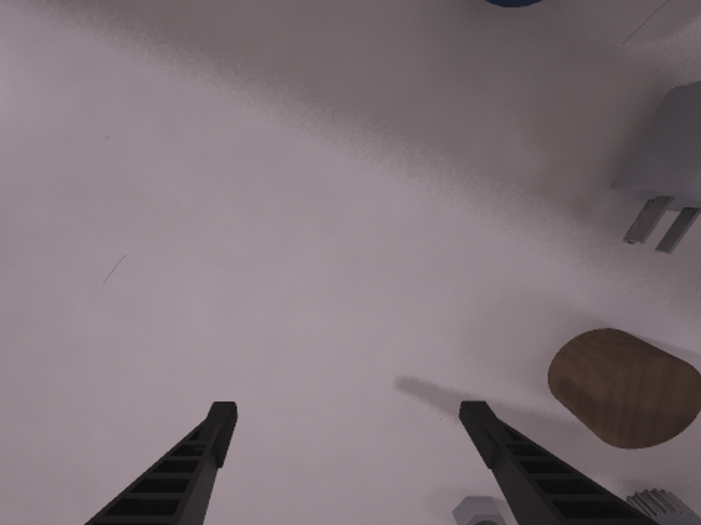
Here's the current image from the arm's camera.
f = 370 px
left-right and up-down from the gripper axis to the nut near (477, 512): Right 8.5 cm, down 10.9 cm
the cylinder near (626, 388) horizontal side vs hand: Right
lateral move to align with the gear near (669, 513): Right 19.0 cm
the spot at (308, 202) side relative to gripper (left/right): Left
